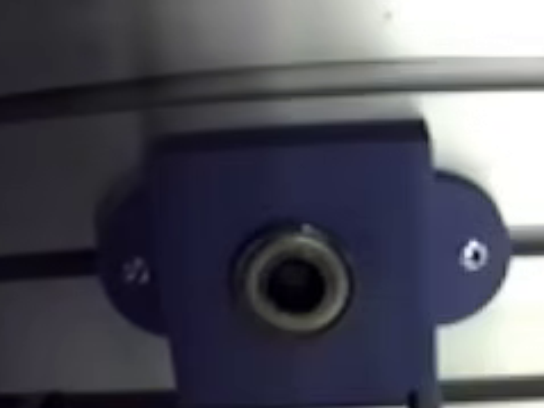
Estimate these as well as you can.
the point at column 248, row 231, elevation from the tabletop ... 0.024 m
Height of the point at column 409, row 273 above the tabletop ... 0.025 m
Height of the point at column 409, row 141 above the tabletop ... 0.023 m
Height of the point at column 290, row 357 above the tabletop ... 0.025 m
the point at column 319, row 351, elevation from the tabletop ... 0.025 m
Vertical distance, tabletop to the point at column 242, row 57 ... 0.000 m
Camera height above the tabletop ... 0.237 m
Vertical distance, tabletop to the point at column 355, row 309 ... 0.025 m
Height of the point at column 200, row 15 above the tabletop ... 0.000 m
